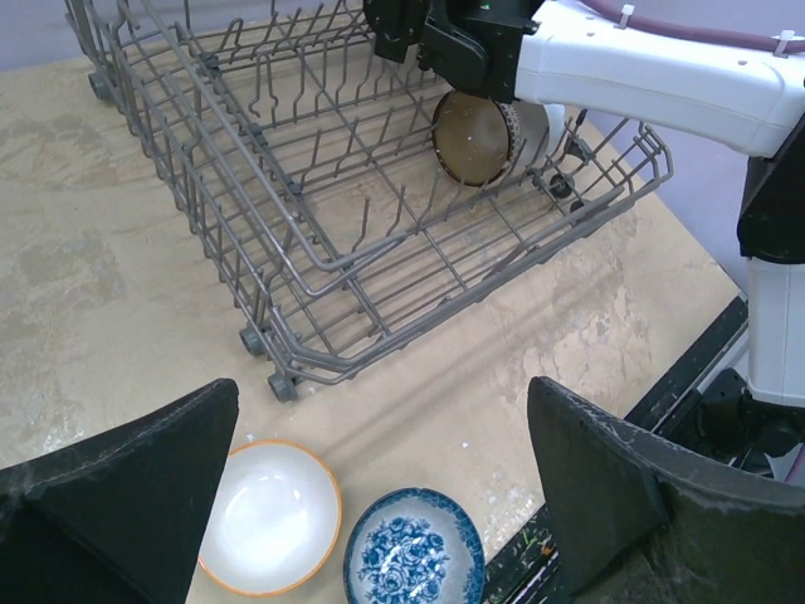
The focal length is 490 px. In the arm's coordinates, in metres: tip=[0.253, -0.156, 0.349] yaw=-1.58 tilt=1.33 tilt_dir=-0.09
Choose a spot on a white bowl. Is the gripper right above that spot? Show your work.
White bowl: at (274, 519)
Where the gripper would land: (289, 502)
Offset right in the image: about -0.010 m
Offset up in the image: about -0.013 m
Image right, in the arm's axes = (cos(yaw), sin(yaw)) = (cos(-1.58), sin(-1.58)) = (-0.009, -1.000)
Image up, in the arm's axes = (-sin(yaw), cos(yaw)) = (1.000, -0.009)
Move = offset right * image right + offset up * image up = -0.010 * (-0.009, -1.000) + (-0.013) * (1.000, -0.009) = (-0.013, 0.010) m
New position = tip + move = (0.253, -0.156) + (-0.013, 0.010) = (0.240, -0.146) m
Length of the move = sqrt((-0.013)^2 + 0.010^2) = 0.016 m
Lined up (within 0.02 m)? 0.016 < 0.02, so yes
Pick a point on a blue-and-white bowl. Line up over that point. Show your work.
Blue-and-white bowl: at (415, 553)
Where the gripper would land: (289, 502)
Offset right in the image: about 0.115 m
Offset up in the image: about -0.039 m
Image right, in the arm's axes = (cos(yaw), sin(yaw)) = (cos(-1.58), sin(-1.58)) = (-0.009, -1.000)
Image up, in the arm's axes = (-sin(yaw), cos(yaw)) = (1.000, -0.009)
Move = offset right * image right + offset up * image up = 0.115 * (-0.009, -1.000) + (-0.039) * (1.000, -0.009) = (-0.040, -0.115) m
New position = tip + move = (0.253, -0.156) + (-0.040, -0.115) = (0.213, -0.271) m
Length of the move = sqrt((-0.040)^2 + (-0.115)^2) = 0.122 m
Lined up before moving (within 0.02 m)? 0.122 >= 0.02, so no
